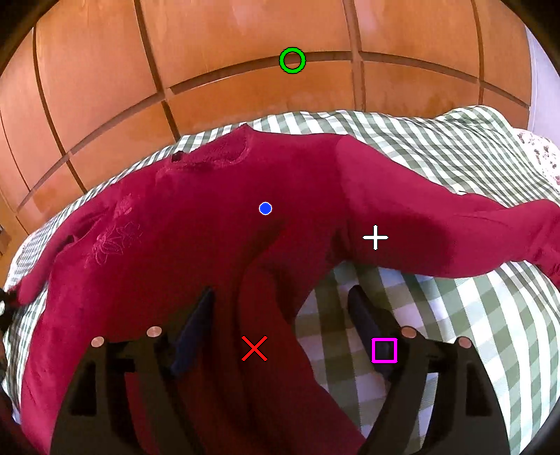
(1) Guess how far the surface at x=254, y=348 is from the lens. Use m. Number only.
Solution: 0.087
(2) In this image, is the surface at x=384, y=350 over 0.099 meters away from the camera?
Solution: No
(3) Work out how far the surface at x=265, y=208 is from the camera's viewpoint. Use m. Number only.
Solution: 0.150
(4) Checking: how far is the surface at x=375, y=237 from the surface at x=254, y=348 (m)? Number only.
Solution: 0.092
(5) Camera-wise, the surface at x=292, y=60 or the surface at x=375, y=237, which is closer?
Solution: surface at x=375, y=237
